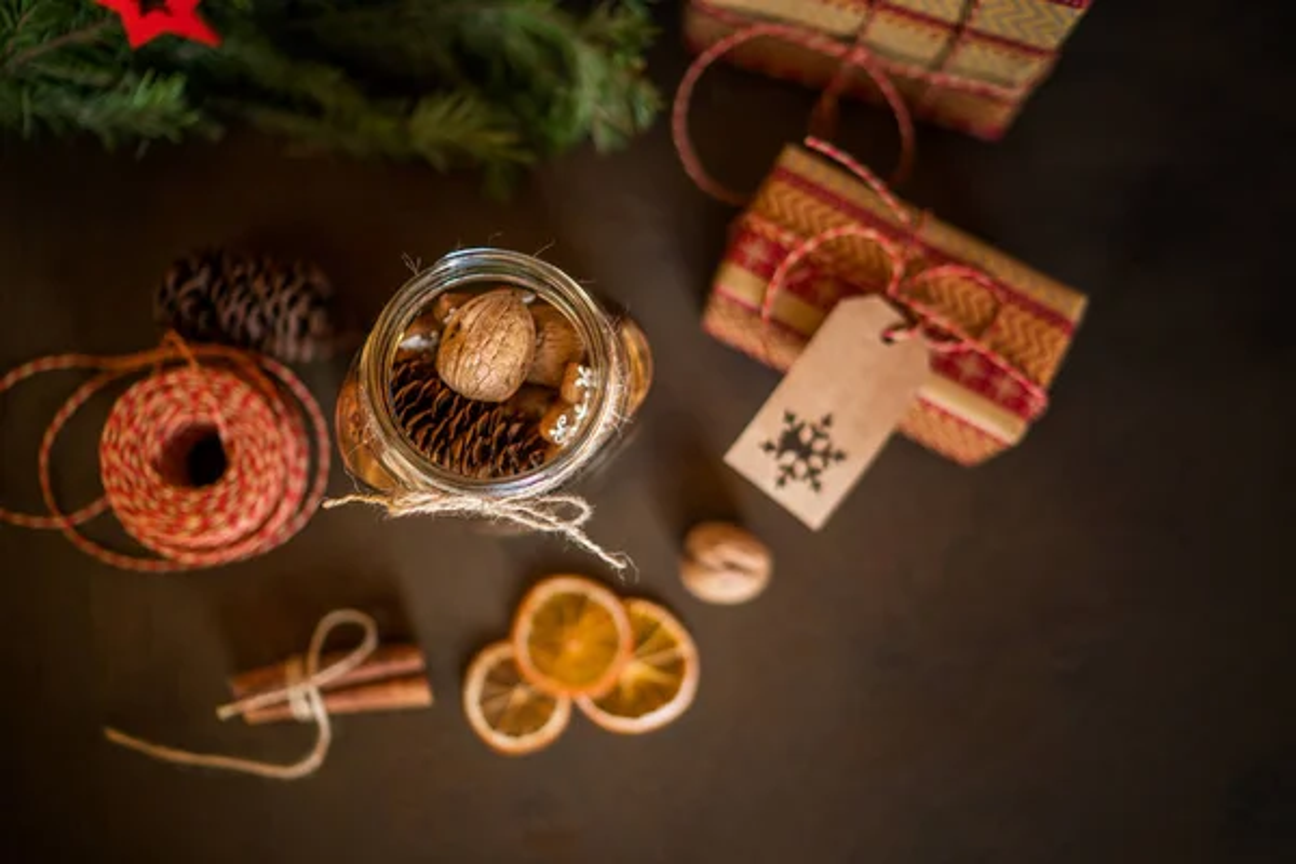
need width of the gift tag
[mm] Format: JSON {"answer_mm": 47}
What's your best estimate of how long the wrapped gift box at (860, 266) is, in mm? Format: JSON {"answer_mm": 141}
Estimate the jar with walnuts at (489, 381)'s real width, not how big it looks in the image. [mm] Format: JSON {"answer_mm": 107}
